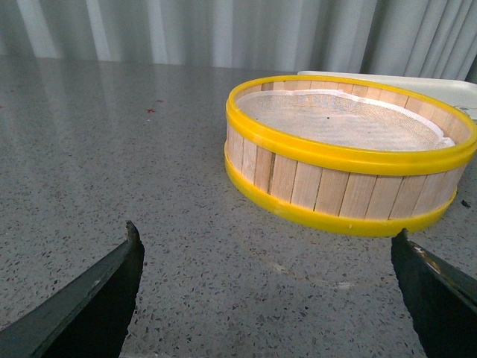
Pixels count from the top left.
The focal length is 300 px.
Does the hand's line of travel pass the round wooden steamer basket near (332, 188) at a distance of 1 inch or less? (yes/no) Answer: no
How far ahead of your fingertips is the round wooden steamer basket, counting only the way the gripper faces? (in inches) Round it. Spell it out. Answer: four inches
